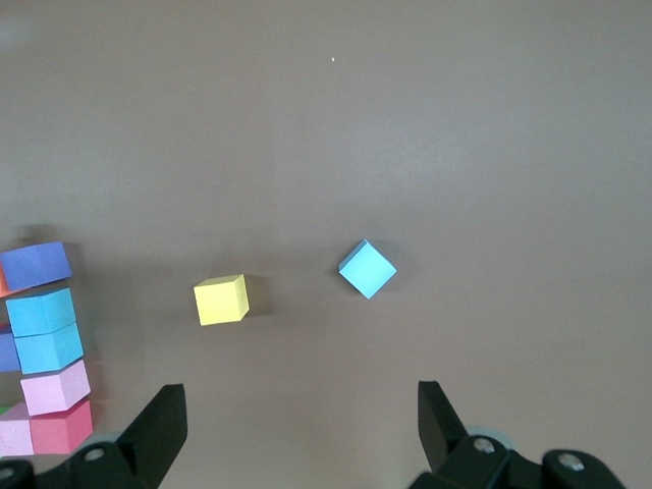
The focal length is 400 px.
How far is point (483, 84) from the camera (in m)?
0.589
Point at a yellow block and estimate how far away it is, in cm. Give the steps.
Position in the image: (222, 303)
Opposite edges: (218, 278), (225, 322)
Span in pixels = sqrt((225 - 218)^2 + (322 - 278)^2) = 45 px
Physical span: about 6.8 cm
Depth = focal length * physical span / span in pixels = 400 * 6.8 / 45 = 60.4 cm
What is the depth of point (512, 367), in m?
0.645
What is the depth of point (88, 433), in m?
0.670
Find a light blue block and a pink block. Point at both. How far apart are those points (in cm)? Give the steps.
Light blue block: at (42, 313), depth: about 60.0 cm
Pink block: at (51, 392), depth: about 61.4 cm
Gap in the image plane: about 12.7 cm
Depth gap = 61.4 - 60.0 = 1.4 cm
Total distance = sqrt(gap in the image plane^2 + depth gap^2) = sqrt(12.7^2 + 1.4^2) = 12.8 cm
